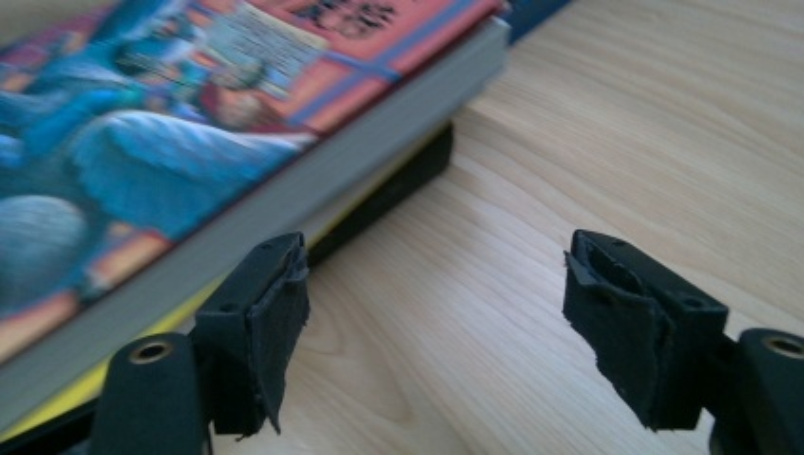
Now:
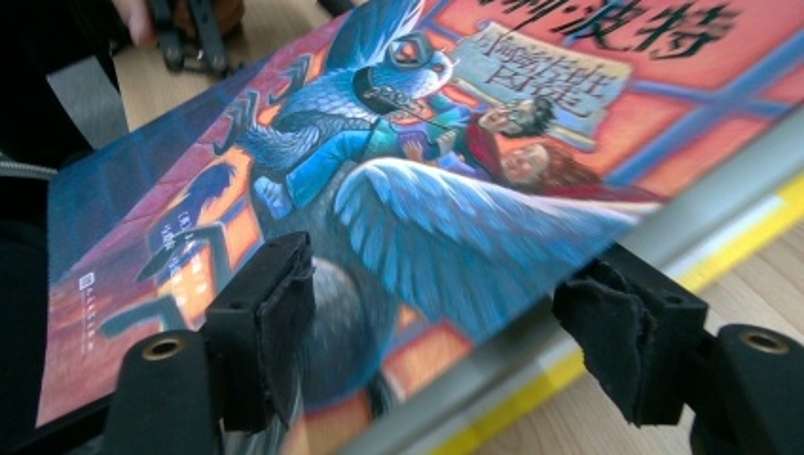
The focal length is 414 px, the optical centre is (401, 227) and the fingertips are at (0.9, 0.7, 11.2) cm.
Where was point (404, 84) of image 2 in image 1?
[157, 51]
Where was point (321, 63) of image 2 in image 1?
[84, 39]
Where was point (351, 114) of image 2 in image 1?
[102, 77]
